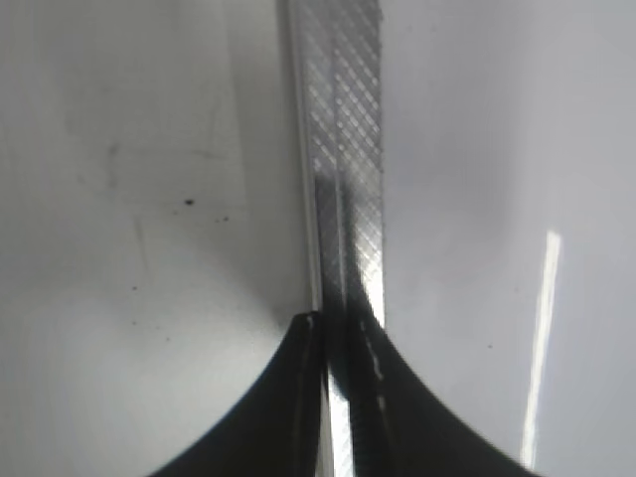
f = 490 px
Depth estimate for the surface at (415,333), please.
[1] 261 millimetres
[2] 57 millimetres
[3] 27 millimetres
[4] 122 millimetres
Answer:
[4] 122 millimetres
How far would I have to move to get from the surface at (608,422) to the surface at (135,293) in a straight line?
[1] 140 millimetres
[2] 74 millimetres
[3] 264 millimetres
[4] 39 millimetres
Answer:
[1] 140 millimetres
please estimate depth for the surface at (276,169)
[1] 379 millimetres
[2] 728 millimetres
[3] 102 millimetres
[4] 197 millimetres
Answer:
[3] 102 millimetres
Could you figure out which of the surface at (210,285) and the surface at (608,422) is farther away?
[1] the surface at (210,285)
[2] the surface at (608,422)
Answer:
[2] the surface at (608,422)
Could you work out the distance between the surface at (190,306) and the surface at (415,333)?
[1] 55 millimetres
[2] 24 millimetres
[3] 36 millimetres
[4] 15 millimetres
Answer:
[1] 55 millimetres
is the surface at (285,377) behind the surface at (190,306) depth-wise
[1] No
[2] Yes
Answer:
[1] No
Distance of the surface at (135,293) from camera < 50 millimetres?
[1] No
[2] Yes
Answer:
[1] No
